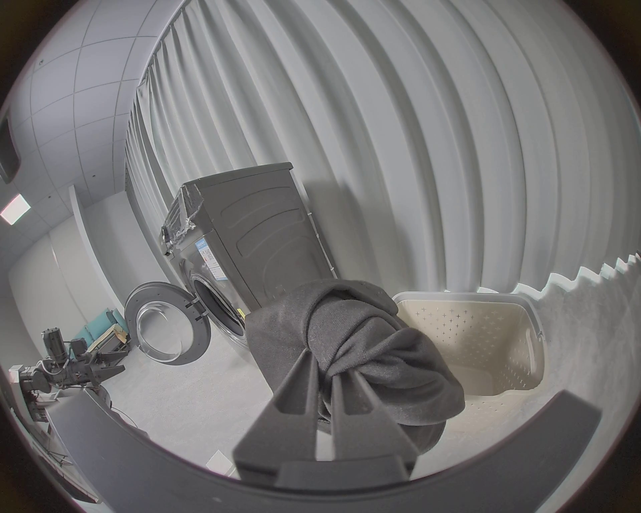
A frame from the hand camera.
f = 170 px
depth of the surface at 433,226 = 64 cm
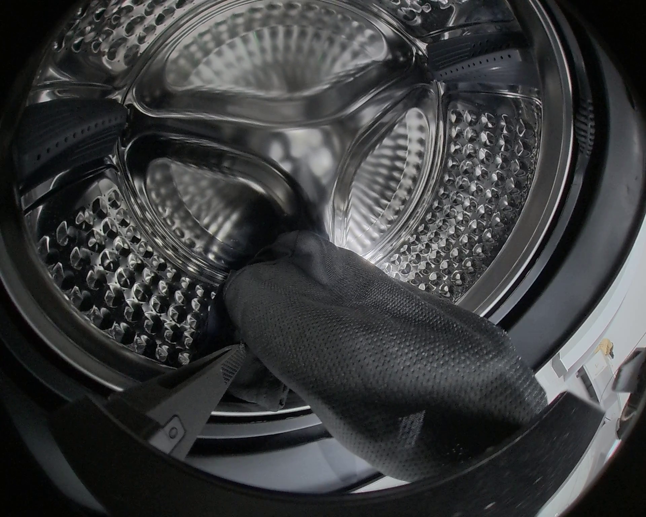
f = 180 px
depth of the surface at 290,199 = 23 cm
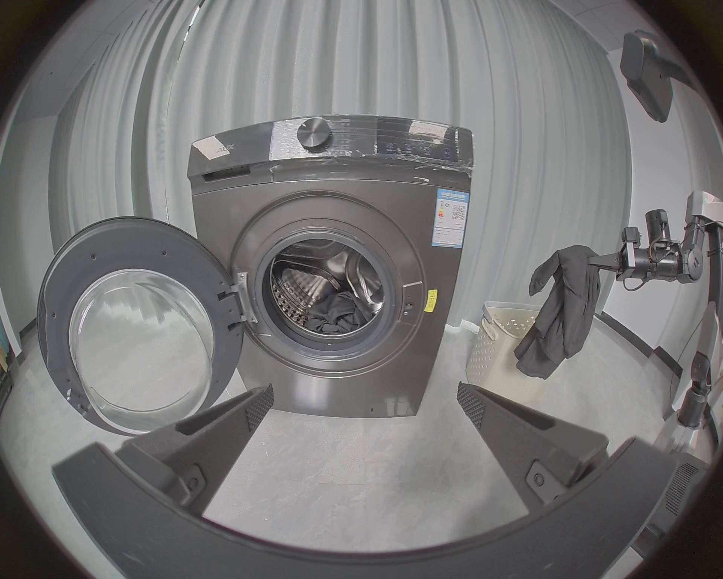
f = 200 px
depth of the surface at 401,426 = 59 cm
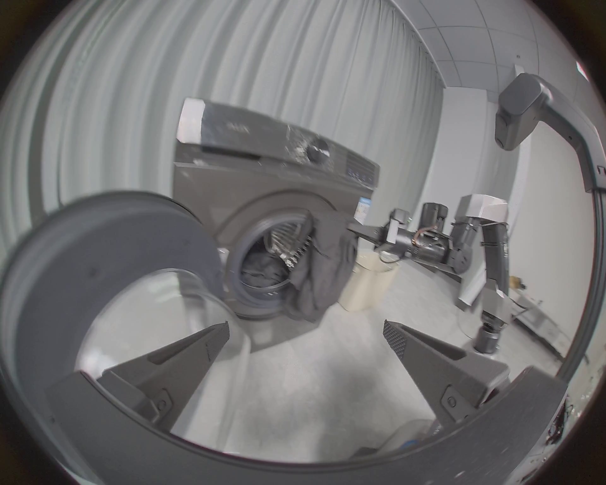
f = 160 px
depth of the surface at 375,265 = 123 cm
